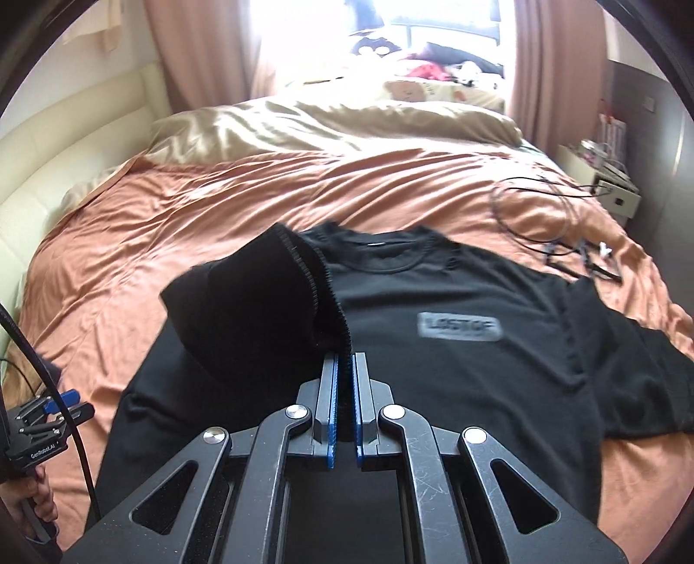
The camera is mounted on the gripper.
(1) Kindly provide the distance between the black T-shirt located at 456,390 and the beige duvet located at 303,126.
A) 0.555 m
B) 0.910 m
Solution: B)
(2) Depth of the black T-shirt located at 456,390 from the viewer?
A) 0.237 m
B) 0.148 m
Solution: A)
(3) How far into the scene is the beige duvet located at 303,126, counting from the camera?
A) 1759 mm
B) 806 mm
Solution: B)
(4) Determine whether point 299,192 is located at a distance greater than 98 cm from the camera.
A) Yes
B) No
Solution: B)
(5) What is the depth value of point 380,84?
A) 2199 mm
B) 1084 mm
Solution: B)
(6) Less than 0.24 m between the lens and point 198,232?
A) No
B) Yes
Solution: A)
